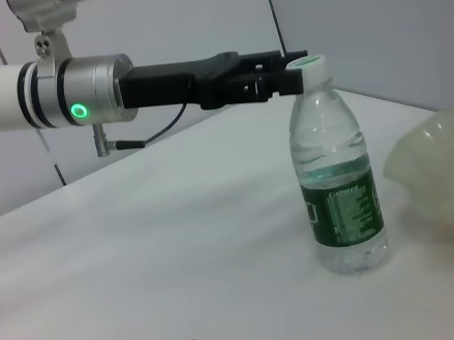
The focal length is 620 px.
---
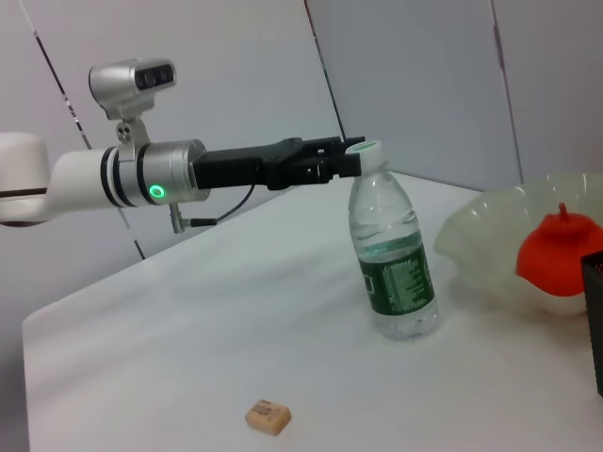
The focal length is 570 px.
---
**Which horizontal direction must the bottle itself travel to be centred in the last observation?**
left

